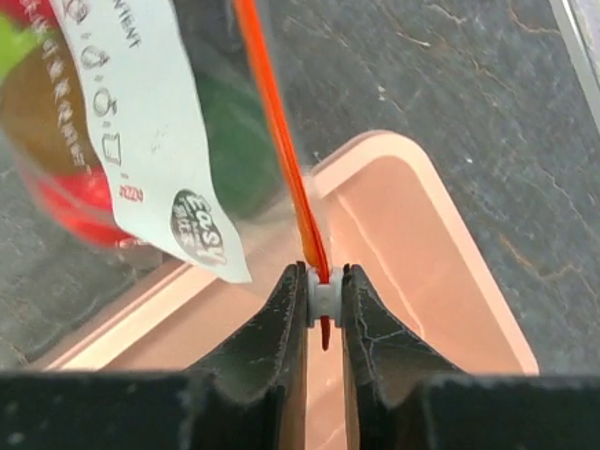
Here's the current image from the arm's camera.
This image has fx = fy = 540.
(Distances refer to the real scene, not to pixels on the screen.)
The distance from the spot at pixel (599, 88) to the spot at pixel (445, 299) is 33.3 cm.
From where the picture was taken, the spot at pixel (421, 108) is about 45.2 cm away.
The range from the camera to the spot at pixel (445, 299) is 35.3 cm.
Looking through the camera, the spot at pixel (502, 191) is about 49.6 cm away.
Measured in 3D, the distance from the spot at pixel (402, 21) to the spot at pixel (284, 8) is 10.4 cm.
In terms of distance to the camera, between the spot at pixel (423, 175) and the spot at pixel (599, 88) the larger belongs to the spot at pixel (599, 88).
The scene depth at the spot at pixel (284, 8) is 39.7 cm.
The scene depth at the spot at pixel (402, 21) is 43.5 cm.
